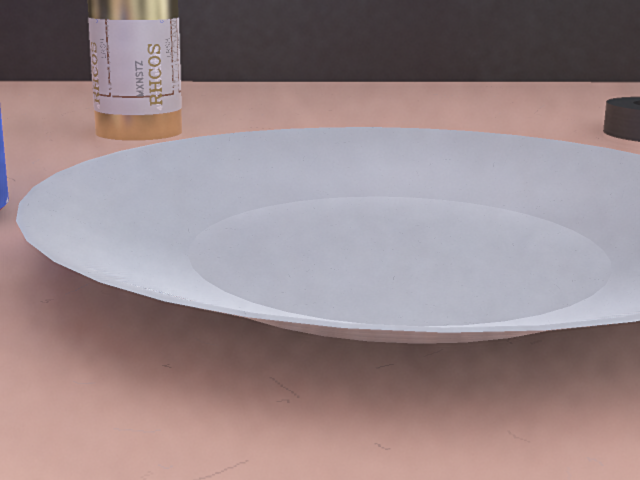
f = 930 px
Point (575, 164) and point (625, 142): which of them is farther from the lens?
point (625, 142)
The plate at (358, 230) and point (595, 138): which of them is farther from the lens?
point (595, 138)
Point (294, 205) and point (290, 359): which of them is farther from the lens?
point (294, 205)
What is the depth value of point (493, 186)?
15.9 in
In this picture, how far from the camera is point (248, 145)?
16.7 in
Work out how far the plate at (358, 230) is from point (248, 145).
3.7 in
